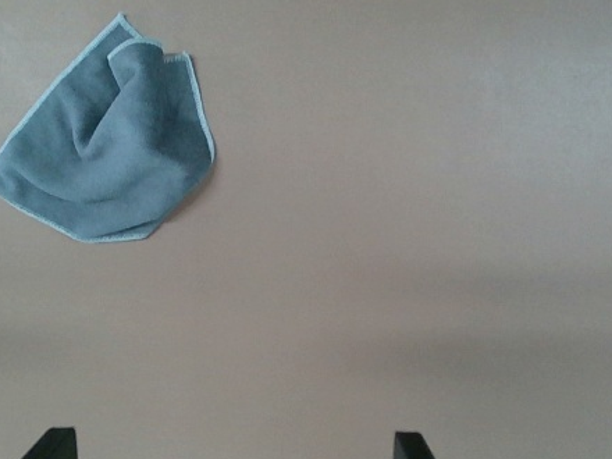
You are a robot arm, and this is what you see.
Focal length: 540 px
Question: What's the distance to the surface at x=608, y=242 from the camera position, in centimeters? Format: JSON
Answer: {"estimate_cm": 59.3}

Question: What's the distance to the surface at x=444, y=14 from the camera position, in centimeters? Format: JSON
Answer: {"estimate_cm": 55.1}

Question: What's the distance to the surface at x=27, y=326 from the camera position, in centimeters? Format: JSON
Answer: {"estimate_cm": 57.2}

Question: What's the distance to the surface at x=128, y=373 from the camera position, in centimeters? Format: JSON
Answer: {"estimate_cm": 58.6}

Question: What's the distance to the surface at x=589, y=117 from the camera position, in centimeters? Format: JSON
Answer: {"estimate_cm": 57.3}

